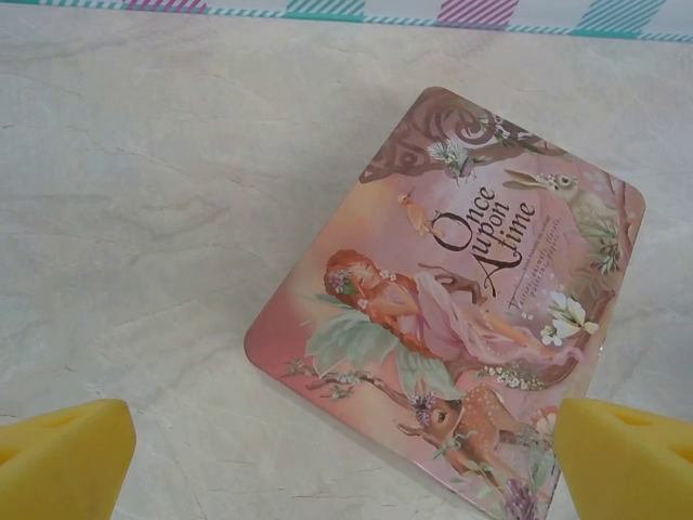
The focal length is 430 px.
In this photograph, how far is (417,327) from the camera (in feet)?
0.790

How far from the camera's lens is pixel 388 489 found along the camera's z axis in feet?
0.929

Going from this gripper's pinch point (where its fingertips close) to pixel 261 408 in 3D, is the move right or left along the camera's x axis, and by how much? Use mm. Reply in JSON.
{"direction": "left", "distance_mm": 56}

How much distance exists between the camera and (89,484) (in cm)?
7.8

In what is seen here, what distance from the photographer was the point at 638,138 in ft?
1.436

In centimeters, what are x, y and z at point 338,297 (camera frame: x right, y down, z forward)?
(-0.1, 2.1, 24.4)

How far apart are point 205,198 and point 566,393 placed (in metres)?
0.298

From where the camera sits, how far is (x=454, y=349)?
0.782 feet

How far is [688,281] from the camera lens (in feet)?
1.226

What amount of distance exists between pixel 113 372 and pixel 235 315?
0.092 metres

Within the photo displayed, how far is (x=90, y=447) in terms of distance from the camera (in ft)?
0.258

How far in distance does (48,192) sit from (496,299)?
355 millimetres

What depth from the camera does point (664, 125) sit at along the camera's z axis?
0.450 meters

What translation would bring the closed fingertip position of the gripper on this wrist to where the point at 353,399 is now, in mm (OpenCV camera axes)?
(6, 37, 129)

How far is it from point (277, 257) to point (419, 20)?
1.117 ft

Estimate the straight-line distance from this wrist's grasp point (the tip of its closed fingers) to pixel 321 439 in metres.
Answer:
0.218

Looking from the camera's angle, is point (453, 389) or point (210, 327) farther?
point (210, 327)

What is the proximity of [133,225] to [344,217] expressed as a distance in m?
0.186

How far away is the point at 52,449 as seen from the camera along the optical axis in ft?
0.226

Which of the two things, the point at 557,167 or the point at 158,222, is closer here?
the point at 557,167

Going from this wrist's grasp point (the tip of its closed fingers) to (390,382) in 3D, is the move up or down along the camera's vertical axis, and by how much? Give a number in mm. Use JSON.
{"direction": "down", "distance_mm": 30}

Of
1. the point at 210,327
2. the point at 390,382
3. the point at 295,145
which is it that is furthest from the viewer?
the point at 295,145

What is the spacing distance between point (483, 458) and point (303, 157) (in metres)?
0.279

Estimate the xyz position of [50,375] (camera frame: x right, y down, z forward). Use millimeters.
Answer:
(-200, 79, 291)

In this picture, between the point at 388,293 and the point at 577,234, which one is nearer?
the point at 388,293

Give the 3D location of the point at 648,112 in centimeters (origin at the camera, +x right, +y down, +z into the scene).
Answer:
(33.3, -16.2, 45.5)

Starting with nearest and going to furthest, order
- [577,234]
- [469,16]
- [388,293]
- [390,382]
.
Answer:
[390,382], [388,293], [577,234], [469,16]
